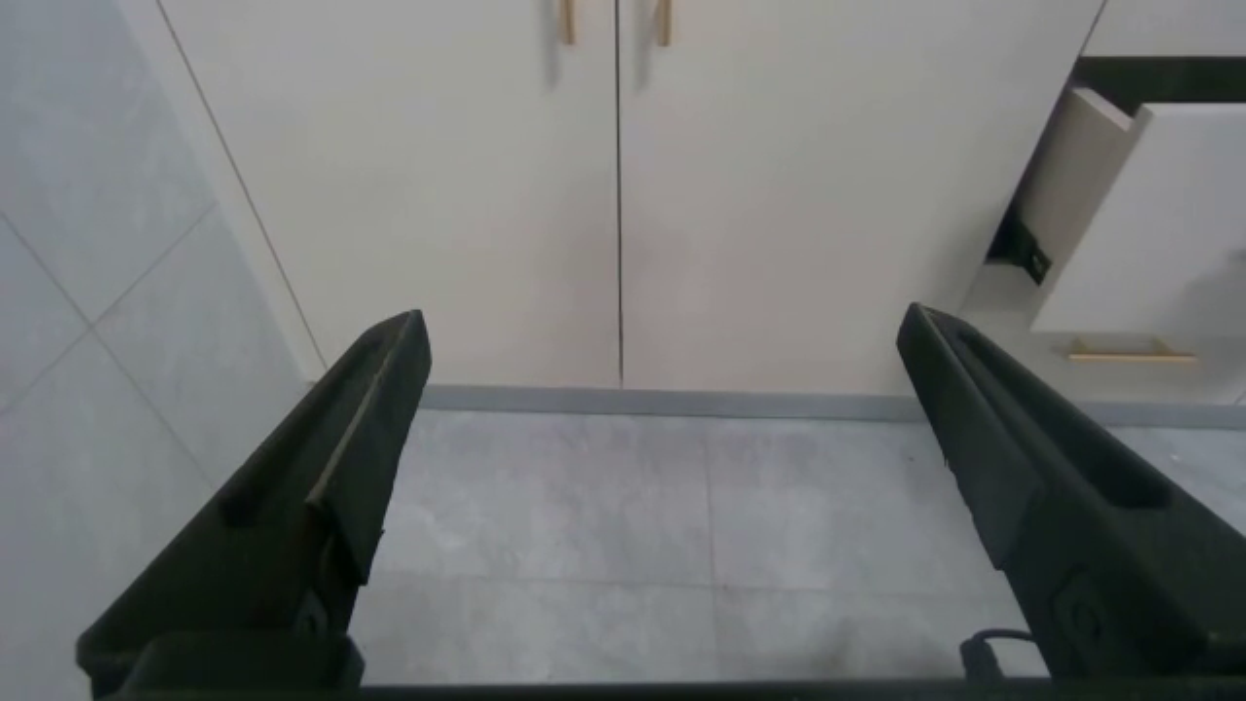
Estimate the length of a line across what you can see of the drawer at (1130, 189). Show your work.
True span ≈ 24.1 cm
Endpoints: (1130, 88), (1130, 332)
Apparent span = 332 − 88 = 244 px
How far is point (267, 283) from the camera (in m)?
0.79
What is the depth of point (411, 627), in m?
0.78
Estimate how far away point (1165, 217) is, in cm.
56.5
